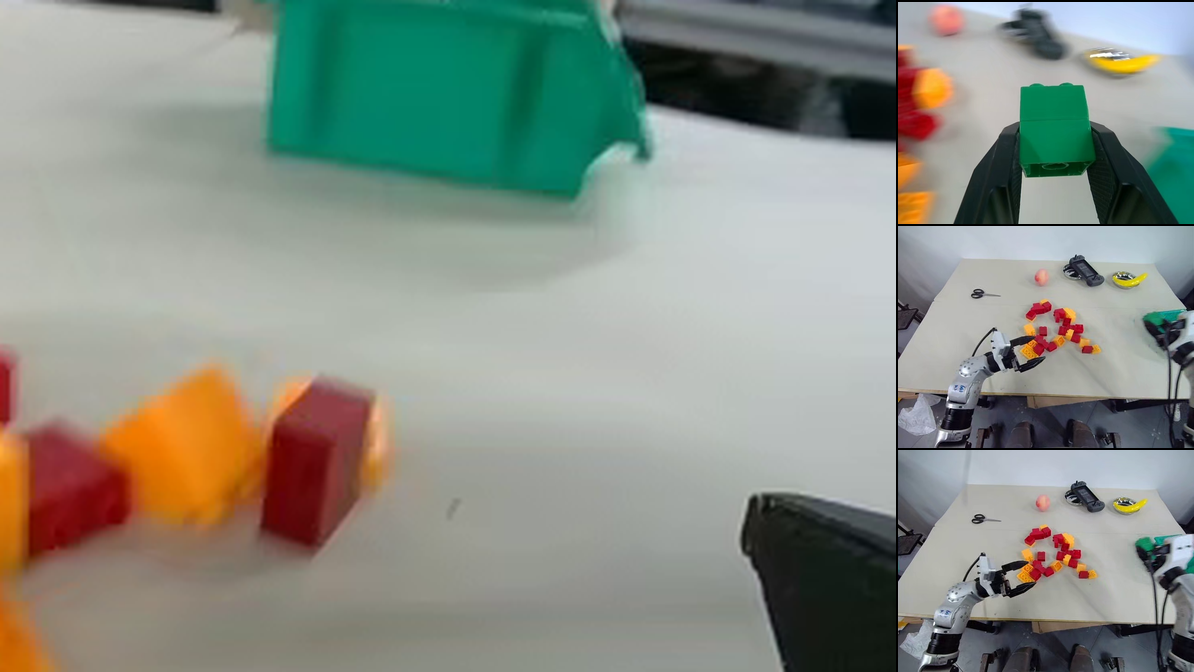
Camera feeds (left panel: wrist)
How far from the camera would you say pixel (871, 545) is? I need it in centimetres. 9.2 cm
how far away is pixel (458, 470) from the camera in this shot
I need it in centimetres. 34.8 cm
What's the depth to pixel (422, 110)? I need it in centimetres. 58.6 cm
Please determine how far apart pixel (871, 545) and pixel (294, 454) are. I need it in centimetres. 21.1 cm
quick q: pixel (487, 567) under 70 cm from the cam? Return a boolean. true
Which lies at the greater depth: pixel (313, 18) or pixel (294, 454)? pixel (313, 18)
